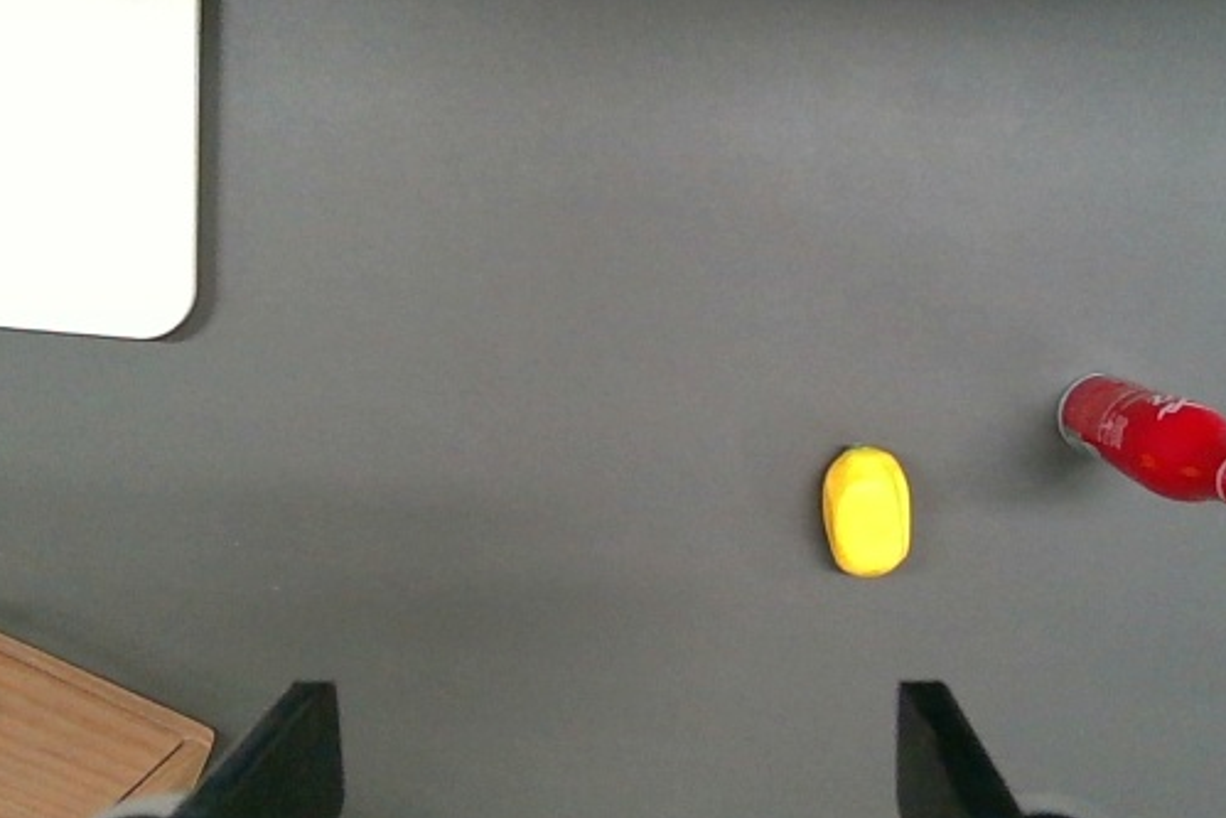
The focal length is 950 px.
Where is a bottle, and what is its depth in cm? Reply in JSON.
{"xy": [1173, 445], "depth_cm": 46.0}
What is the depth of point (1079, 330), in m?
0.581
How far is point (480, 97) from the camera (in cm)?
56.8
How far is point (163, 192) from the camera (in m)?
0.578
